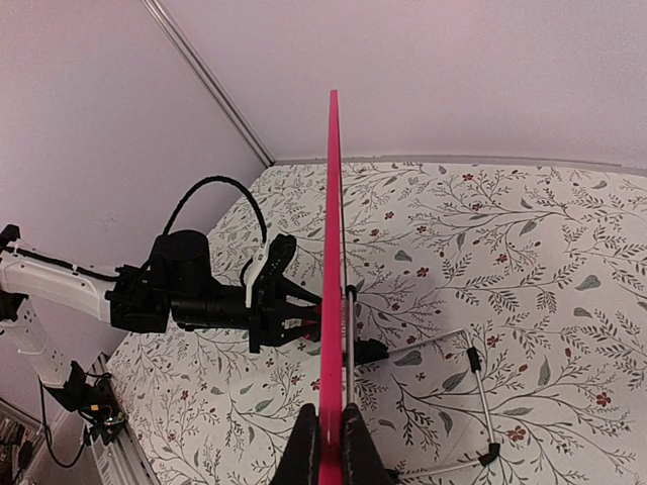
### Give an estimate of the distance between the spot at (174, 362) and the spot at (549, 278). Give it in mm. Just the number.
617

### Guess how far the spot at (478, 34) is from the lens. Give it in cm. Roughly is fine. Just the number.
39

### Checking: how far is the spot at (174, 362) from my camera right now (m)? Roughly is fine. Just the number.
0.57

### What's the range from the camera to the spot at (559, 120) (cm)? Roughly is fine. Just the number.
40

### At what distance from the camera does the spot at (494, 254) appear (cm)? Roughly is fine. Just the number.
40

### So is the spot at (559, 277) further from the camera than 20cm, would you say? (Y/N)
Y

